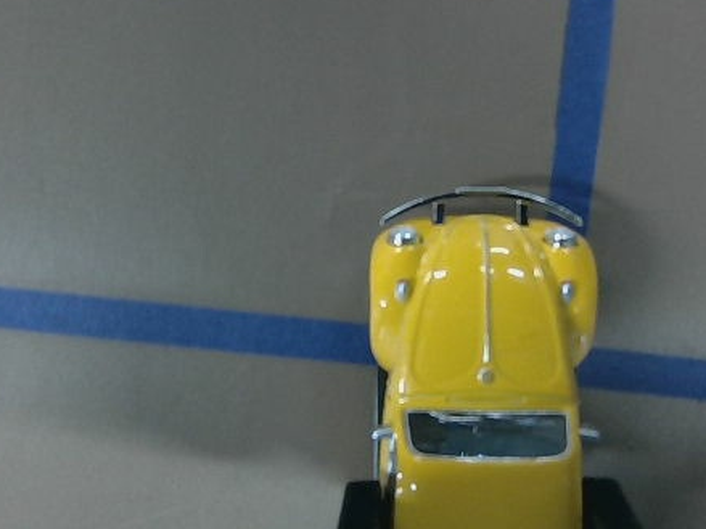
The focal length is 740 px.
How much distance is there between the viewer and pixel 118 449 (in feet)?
0.61

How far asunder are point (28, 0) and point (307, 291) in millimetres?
95

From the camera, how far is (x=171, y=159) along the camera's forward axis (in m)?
0.18

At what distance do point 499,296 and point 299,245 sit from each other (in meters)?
0.06

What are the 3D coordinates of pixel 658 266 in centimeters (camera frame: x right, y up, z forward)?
(7.3, 0.0, 17.2)

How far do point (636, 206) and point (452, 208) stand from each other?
4.4cm

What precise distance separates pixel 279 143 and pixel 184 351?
55 mm

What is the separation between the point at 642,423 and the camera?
17.5 centimetres

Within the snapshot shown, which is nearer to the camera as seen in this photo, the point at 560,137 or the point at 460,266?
the point at 460,266

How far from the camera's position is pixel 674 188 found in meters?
0.17

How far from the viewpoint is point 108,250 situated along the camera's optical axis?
0.18 meters

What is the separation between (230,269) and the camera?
182 millimetres

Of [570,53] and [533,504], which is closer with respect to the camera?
[533,504]

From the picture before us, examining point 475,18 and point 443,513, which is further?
point 475,18

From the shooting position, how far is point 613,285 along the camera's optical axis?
0.17 meters

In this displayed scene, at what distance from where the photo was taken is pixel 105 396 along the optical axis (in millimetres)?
187

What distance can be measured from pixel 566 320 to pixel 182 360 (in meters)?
0.09

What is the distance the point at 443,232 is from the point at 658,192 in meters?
0.06

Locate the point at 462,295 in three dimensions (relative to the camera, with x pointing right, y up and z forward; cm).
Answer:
(2.2, -0.6, 14.5)

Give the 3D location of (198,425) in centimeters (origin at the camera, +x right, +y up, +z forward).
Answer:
(-3.7, -3.9, 18.5)

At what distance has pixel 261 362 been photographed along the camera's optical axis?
183 mm
